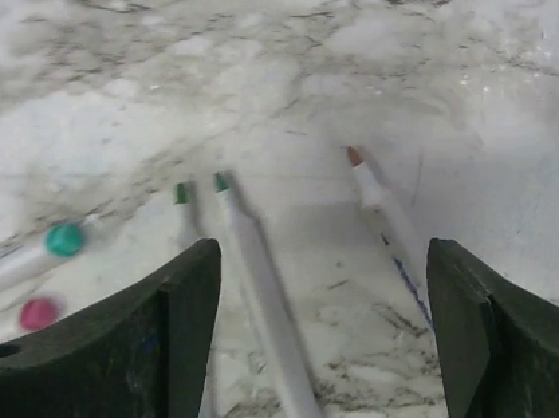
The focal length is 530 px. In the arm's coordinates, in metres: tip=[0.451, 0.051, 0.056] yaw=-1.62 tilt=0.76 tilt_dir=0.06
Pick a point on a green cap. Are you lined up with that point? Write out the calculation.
Green cap: pixel (65, 239)
Going straight down, the gripper lands at: (339, 221)
Offset right in the picture: about -0.100 m
Offset up in the picture: about -0.007 m
Picture right, in the arm's axes = (cos(yaw), sin(yaw)) = (cos(-1.62), sin(-1.62)) = (-0.049, -0.999)
Picture up, in the arm's axes = (-sin(yaw), cos(yaw)) = (0.999, -0.049)
Move = offset right * picture right + offset up * picture up = -0.100 * (-0.049, -0.999) + (-0.007) * (0.999, -0.049) = (-0.002, 0.100) m
Target = tip + move = (0.451, 0.051) + (-0.002, 0.100) = (0.449, 0.151) m
Length of the move = sqrt((-0.002)^2 + 0.100^2) = 0.100 m
Lined up (within 0.02 m)? 0.100 >= 0.02, so no
